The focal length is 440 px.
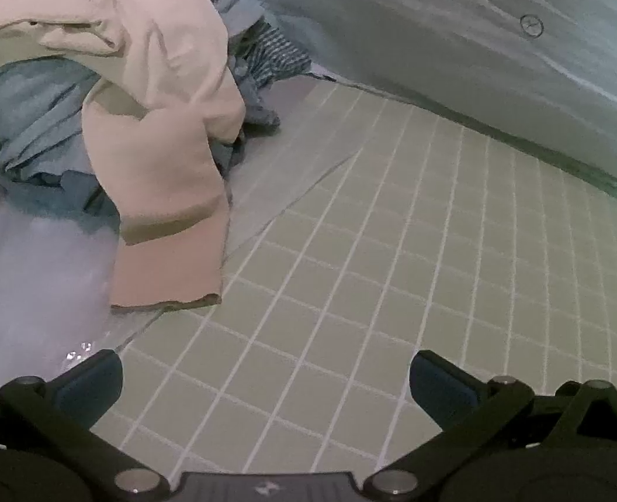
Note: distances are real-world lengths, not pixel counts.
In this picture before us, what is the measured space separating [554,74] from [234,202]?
0.398 m

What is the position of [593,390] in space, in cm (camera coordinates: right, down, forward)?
(6.7, 3.2, 8.1)

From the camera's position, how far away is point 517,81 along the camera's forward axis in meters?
0.457

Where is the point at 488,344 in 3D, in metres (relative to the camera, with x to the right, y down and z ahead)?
(0.142, 0.072, 0.316)

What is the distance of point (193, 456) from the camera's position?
23.6cm

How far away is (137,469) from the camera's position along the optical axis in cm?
6.0

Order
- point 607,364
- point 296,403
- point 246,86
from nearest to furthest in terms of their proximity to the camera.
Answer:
point 296,403 → point 607,364 → point 246,86

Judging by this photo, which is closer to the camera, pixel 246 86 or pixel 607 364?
pixel 607 364

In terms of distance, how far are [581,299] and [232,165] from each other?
37.4 cm

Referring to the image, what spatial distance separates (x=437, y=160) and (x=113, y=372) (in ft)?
1.467

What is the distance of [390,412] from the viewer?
27.2 cm

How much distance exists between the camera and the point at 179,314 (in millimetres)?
305

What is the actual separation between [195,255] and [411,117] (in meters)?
0.359

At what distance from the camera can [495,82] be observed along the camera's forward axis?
47.6 cm

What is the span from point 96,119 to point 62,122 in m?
0.033

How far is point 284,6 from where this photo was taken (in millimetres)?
562

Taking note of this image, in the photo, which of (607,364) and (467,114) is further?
(467,114)

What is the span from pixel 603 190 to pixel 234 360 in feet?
1.754

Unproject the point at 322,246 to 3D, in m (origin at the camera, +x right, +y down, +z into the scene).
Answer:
(0.012, -0.004, 0.369)

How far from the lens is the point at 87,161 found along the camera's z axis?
0.332 m

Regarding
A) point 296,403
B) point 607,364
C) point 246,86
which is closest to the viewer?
point 296,403

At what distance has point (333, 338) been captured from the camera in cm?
30.7

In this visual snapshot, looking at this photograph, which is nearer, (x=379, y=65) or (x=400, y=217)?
(x=400, y=217)
